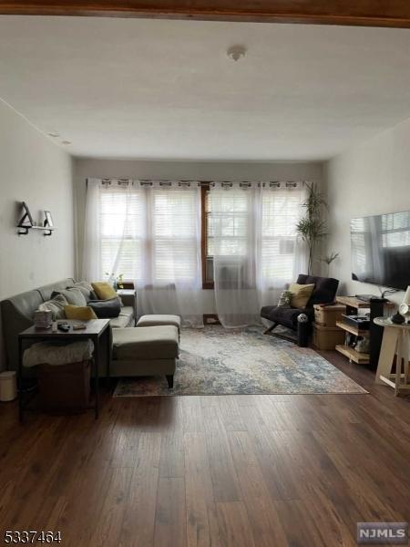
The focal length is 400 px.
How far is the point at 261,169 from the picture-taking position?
6449mm

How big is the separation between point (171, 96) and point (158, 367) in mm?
2384

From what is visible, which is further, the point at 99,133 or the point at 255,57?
the point at 99,133

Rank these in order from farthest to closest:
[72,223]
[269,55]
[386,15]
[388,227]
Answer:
[72,223] > [388,227] > [269,55] > [386,15]

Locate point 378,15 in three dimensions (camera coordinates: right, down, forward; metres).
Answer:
(0.64, -0.96, 1.49)

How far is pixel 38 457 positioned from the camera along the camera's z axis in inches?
98.8

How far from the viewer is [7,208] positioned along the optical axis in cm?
376

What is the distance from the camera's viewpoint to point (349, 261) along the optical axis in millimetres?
5477

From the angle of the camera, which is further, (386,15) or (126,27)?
(126,27)

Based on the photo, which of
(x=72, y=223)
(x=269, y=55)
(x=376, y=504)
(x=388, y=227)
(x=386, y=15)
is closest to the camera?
(x=386, y=15)

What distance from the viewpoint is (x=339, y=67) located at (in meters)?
2.87

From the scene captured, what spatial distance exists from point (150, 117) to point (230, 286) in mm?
3140

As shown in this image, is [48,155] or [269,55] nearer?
[269,55]

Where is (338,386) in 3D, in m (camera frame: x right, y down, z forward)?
(1.24, 1.04, 3.72)

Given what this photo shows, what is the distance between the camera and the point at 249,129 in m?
4.54

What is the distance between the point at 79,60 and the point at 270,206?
4.12 meters

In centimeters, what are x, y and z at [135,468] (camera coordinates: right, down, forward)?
(-41, 116, 239)

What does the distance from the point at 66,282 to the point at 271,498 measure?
3827 mm

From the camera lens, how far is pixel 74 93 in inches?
133

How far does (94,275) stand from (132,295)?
91cm

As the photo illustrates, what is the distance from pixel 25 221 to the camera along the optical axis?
405cm

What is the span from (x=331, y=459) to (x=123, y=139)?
13.6ft

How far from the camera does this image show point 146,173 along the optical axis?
631cm
